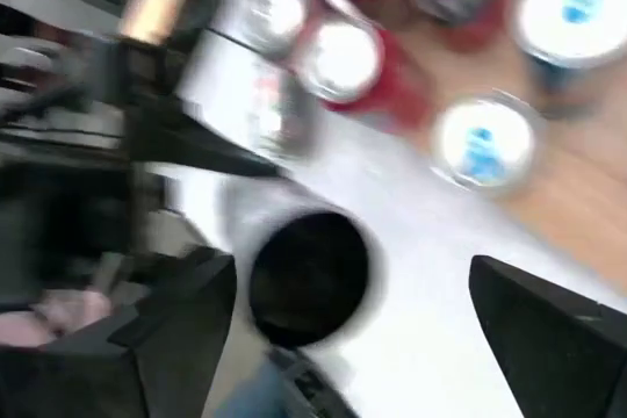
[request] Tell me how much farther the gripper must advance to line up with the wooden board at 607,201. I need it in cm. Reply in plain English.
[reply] Along the tool axis, the wooden board at 607,201 sits beyond the tool tip by 15.3 centimeters.
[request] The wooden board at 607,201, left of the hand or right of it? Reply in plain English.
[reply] To line up with the wooden board at 607,201, the gripper must shift right.
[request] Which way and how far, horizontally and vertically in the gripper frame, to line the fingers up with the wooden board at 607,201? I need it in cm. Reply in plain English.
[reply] Aligning the claw with the wooden board at 607,201 in the gripper's frame takes 19.1 centimeters right and 3.1 centimeters down.
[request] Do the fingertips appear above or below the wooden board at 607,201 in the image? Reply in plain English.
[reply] The fingertips appear below the wooden board at 607,201 in the image.
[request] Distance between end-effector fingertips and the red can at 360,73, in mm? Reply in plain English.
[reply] The gap between the jaw tips and the red can at 360,73 is about 161 millimeters.
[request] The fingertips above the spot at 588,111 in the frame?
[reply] No.
